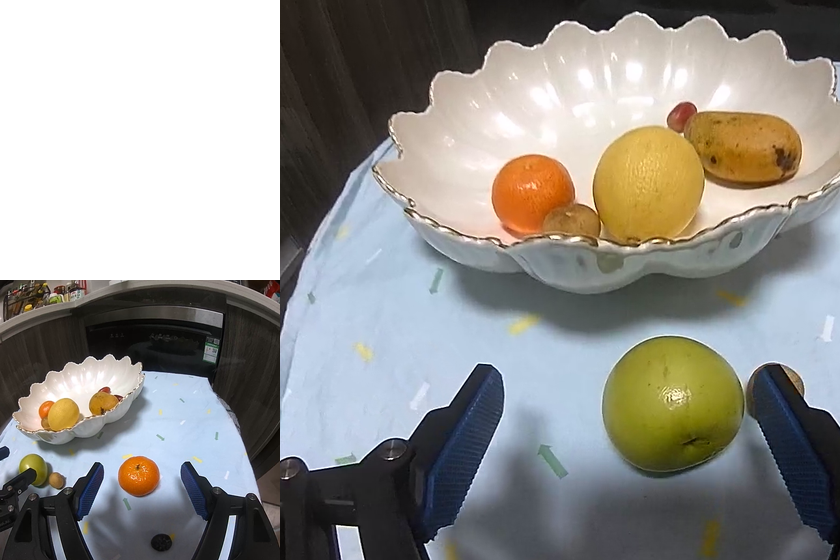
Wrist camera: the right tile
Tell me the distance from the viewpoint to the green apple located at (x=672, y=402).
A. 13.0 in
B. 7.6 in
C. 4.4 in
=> C
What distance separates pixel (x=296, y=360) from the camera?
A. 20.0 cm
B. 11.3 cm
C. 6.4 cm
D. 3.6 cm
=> A
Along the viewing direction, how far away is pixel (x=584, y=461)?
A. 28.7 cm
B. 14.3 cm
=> B
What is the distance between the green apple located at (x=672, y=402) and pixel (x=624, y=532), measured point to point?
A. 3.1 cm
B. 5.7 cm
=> B
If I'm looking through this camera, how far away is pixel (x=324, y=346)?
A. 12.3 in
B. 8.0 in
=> B
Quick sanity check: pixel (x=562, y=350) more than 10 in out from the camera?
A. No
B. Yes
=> A
